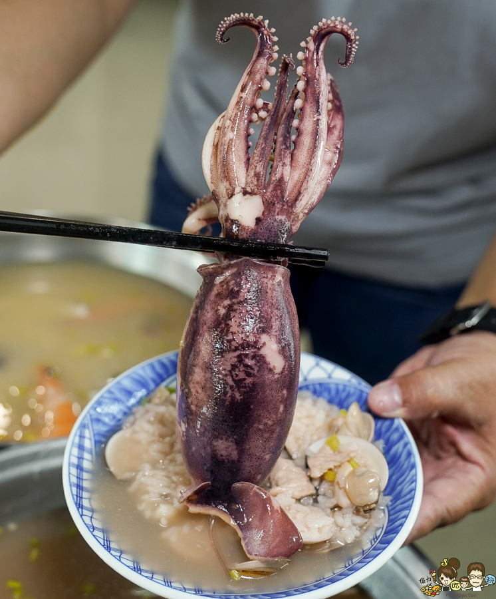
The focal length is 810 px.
The true length of the whole squid, not its pixel size, is 9 inches.
Tip to tip, the squid fin measures about 2 inches.
